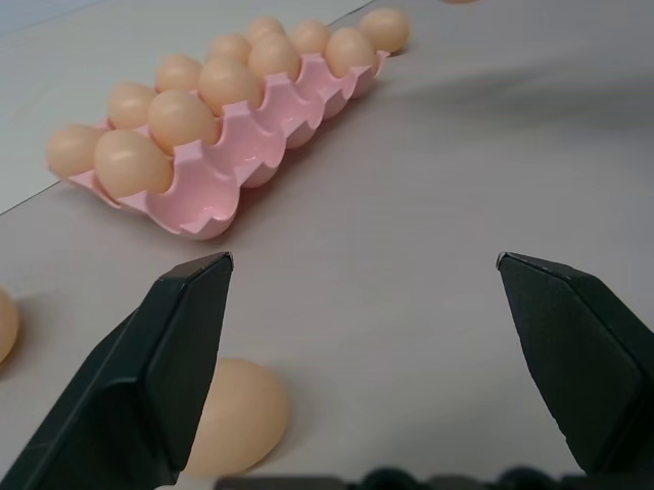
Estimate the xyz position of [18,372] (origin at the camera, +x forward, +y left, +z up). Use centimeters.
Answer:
(18.2, 14.1, -5.7)

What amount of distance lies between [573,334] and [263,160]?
0.20 metres

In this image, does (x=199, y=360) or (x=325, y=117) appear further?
(x=325, y=117)

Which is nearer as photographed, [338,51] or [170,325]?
[170,325]

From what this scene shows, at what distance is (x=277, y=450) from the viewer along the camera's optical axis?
149mm

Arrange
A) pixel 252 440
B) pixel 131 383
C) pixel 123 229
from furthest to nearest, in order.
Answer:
pixel 123 229, pixel 252 440, pixel 131 383

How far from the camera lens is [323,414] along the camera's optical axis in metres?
0.16

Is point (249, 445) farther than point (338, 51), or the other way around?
point (338, 51)

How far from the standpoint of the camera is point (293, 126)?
248 mm

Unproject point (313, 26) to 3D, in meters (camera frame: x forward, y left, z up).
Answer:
(0.327, 0.011, 0.181)

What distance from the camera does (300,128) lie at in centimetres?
25.0

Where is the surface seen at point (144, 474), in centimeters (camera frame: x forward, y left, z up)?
(6.5, 3.0, -3.7)

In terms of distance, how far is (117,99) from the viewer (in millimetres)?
267

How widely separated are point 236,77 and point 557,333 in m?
0.26

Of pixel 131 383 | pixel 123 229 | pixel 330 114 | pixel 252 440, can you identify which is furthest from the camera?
pixel 330 114

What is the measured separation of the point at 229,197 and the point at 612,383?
0.20 meters

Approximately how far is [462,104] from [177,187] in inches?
8.63

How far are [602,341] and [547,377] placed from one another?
0.83 inches

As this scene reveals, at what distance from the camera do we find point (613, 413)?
63 millimetres

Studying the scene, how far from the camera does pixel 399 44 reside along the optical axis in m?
0.38

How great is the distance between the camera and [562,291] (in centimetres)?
7.7

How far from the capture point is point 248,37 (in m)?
0.34

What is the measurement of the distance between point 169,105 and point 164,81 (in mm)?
64
